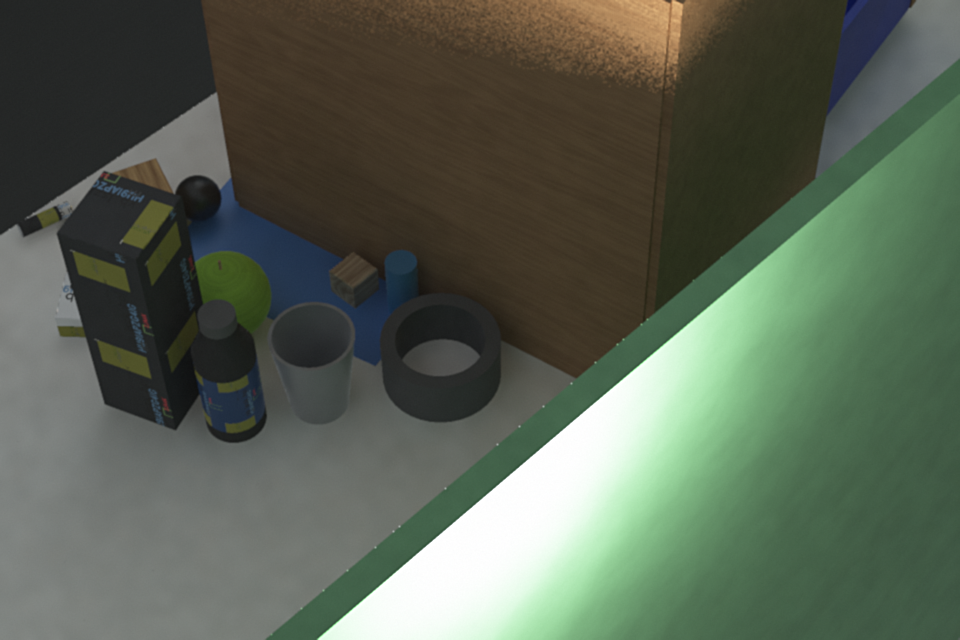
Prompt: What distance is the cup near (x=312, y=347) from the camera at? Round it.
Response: The range from the camera to the cup near (x=312, y=347) is 161 centimeters.

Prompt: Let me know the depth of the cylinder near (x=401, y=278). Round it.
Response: By my estimate, the cylinder near (x=401, y=278) is 163 centimeters from the camera.

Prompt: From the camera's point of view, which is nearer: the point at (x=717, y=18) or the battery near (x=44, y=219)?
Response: Out of the point at (x=717, y=18) and the battery near (x=44, y=219), closest to the camera is the point at (x=717, y=18).

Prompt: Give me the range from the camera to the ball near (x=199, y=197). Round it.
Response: The distance between the camera and the ball near (x=199, y=197) comes out to 172 centimeters.

